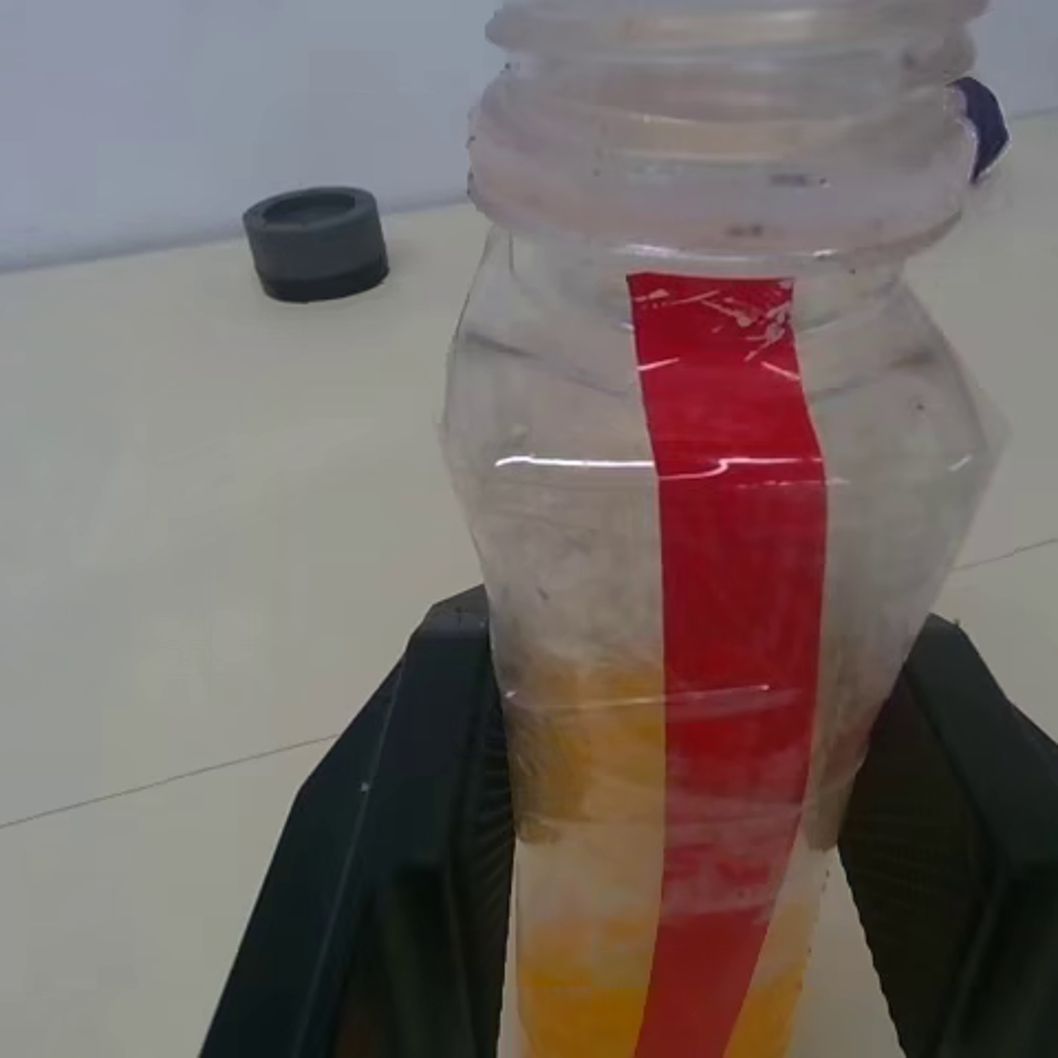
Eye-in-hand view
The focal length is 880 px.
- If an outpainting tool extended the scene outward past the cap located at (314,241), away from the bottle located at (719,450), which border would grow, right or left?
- Left
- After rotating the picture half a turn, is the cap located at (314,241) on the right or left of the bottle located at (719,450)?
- Right
